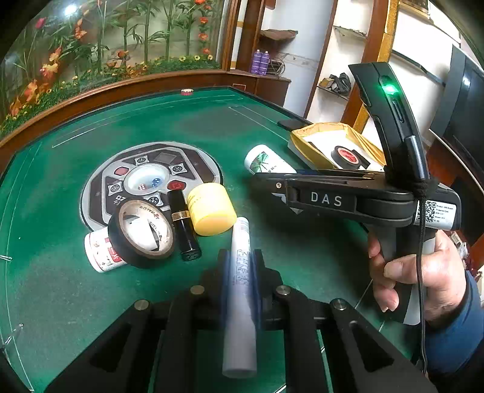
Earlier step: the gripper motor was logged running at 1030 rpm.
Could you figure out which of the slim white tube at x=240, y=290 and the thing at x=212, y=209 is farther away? It would be the thing at x=212, y=209.
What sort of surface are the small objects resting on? They are resting on a green tabletop with thin white lines on it.
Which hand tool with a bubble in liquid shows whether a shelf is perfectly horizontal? A spirit level
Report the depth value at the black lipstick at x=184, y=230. Around 15.3 cm.
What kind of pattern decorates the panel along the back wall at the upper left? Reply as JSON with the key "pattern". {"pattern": "plants and flowers"}
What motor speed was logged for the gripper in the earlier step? The gripper motor was logged at 1030 rpm.
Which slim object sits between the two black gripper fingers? The slim white tube
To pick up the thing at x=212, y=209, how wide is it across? 3.7 cm
